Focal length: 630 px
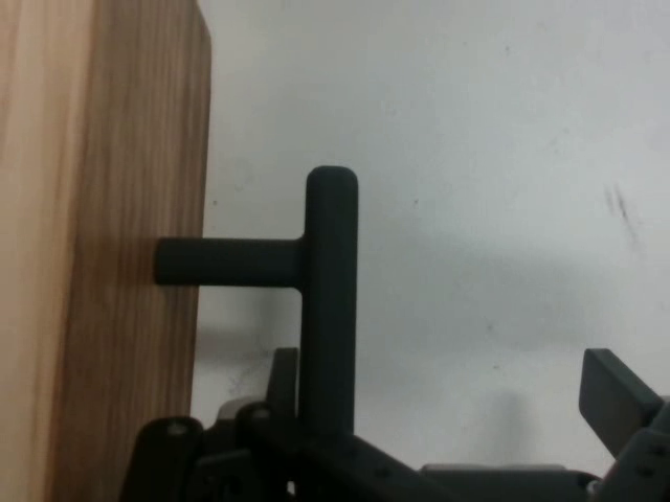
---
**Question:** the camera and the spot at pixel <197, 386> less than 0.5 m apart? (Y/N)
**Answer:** Y

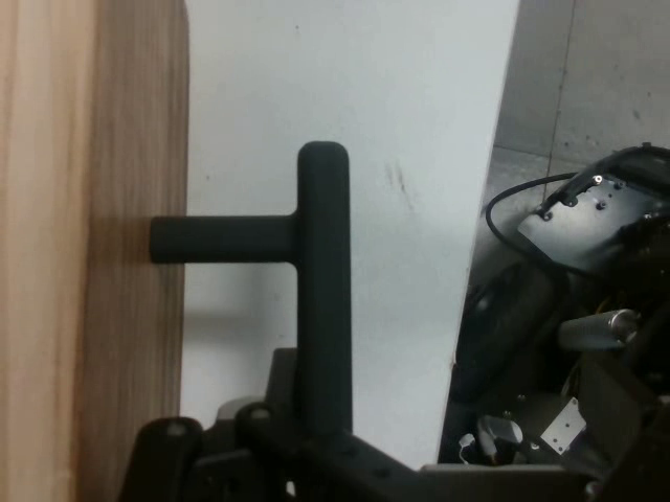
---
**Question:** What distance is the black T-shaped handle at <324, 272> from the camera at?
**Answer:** 0.143 m

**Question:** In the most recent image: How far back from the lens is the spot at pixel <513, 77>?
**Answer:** 0.876 m

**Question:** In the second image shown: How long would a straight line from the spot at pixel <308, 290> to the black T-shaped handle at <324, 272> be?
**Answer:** 0.005 m

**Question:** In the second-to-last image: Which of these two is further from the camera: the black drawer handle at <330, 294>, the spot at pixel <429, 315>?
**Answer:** the spot at pixel <429, 315>

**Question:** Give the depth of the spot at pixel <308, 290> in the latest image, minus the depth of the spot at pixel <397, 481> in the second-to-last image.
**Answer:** 0.043 m

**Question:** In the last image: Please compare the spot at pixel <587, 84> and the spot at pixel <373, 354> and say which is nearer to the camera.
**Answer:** the spot at pixel <373, 354>

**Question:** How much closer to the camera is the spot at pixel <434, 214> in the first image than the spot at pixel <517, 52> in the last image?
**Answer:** 0.637 m

